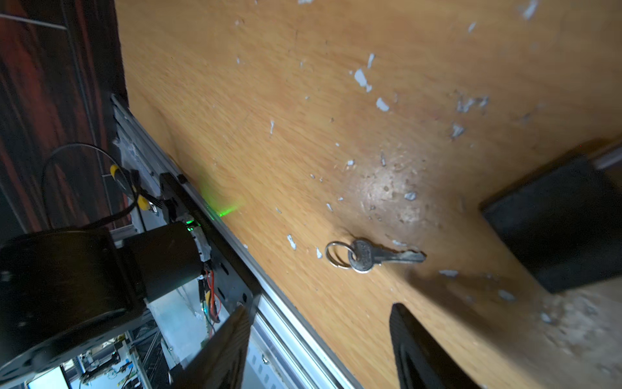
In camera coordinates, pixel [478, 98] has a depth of 8 centimetres.
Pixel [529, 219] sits 7 centimetres from the camera.
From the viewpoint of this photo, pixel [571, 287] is 7 centimetres away.
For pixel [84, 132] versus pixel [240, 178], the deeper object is pixel [84, 132].
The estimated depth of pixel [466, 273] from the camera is 9 centimetres.
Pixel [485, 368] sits 10 centimetres from the camera.
